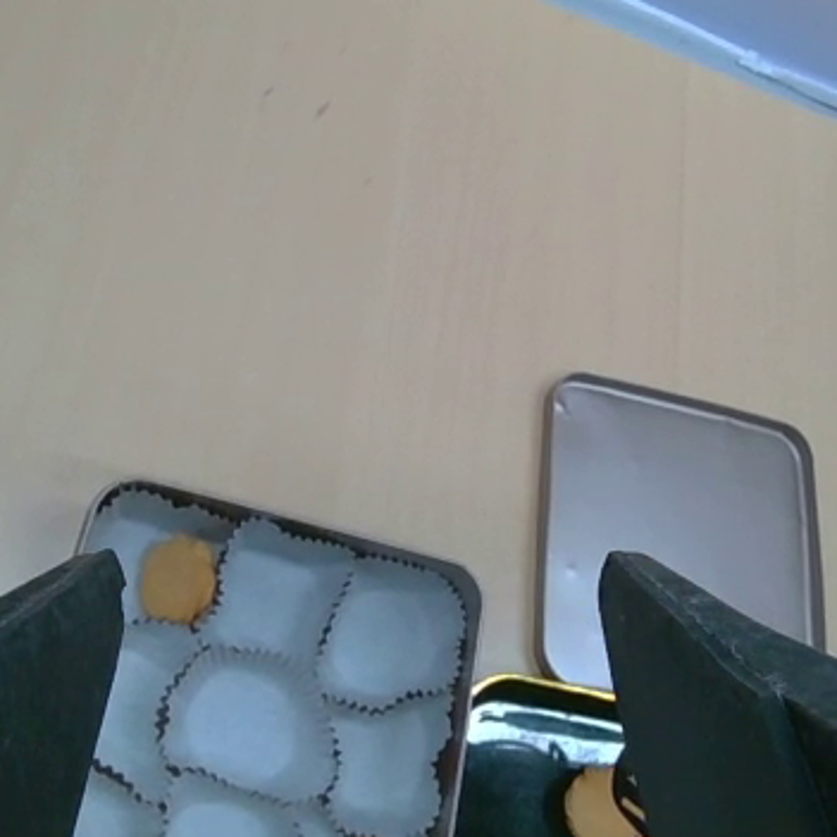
Operator: Measured only along the gripper's pointing direction, how far away from the fingertips is the lid seen at <685, 482>?
A. 259 millimeters
B. 121 millimeters
C. 177 millimeters
Robot: A
Operator: Quick one: is the lid seen at <685, 482> leftward of the tool tip?
A. No
B. Yes
Robot: A
